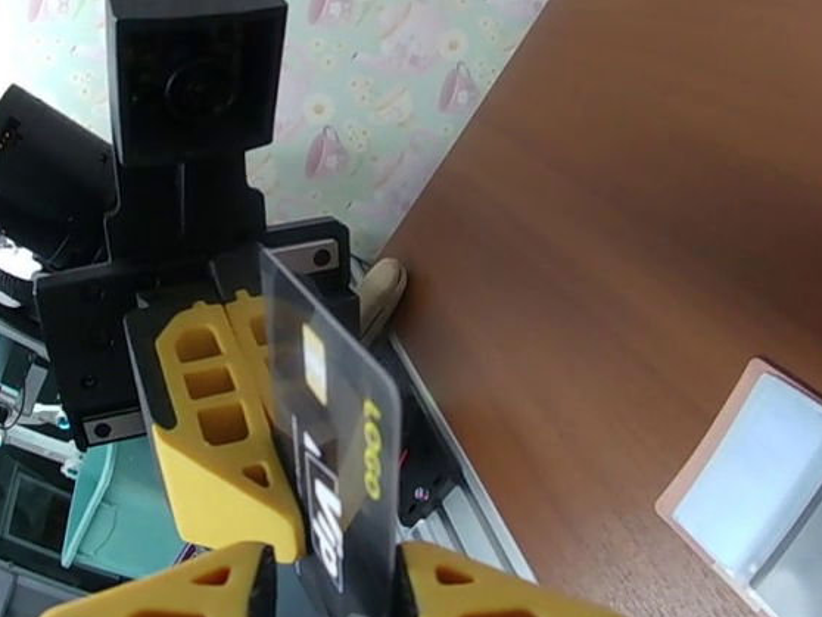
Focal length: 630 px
Question: If this photo were printed on thin paper and viewed through the back against a light, would the dark credit card at (339, 424) appear to the left or right of the dark rectangle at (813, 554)?
Answer: right

Question: Printing this photo line by line beginning at the top, would the dark rectangle start printing earlier than the dark credit card at (339, 424)?
Answer: no

Question: Turn this picture upside down. Is the dark credit card at (339, 424) then on the left or right of the dark rectangle?
Answer: right

Question: To slide the pink card holder at (810, 517) toward the centre of the photo, which side of it should I push, left or right?
Answer: right

Question: If someone wrongly assumed the dark rectangle and the dark credit card at (339, 424) were equally far from the camera, would they underestimate or overestimate how big the dark credit card at (339, 424) is compared with the dark rectangle?
Answer: overestimate

Question: After mirroring the image left-to-right, which would appear higher, the dark credit card at (339, 424) or the dark rectangle?
Answer: the dark credit card

